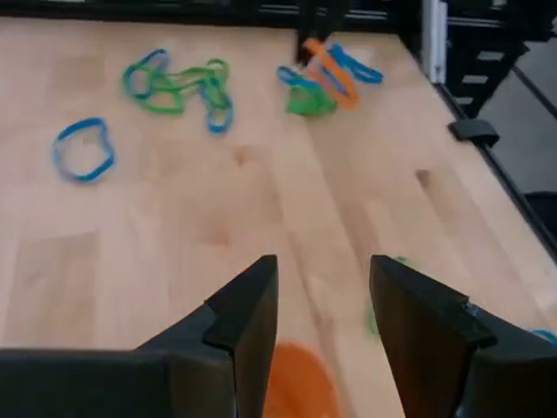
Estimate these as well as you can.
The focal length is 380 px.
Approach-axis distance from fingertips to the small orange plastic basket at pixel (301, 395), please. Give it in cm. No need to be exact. 6
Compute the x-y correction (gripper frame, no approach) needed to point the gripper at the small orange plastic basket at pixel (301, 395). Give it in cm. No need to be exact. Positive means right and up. -1, -11
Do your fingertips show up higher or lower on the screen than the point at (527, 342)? higher
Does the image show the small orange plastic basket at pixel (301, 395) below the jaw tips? yes
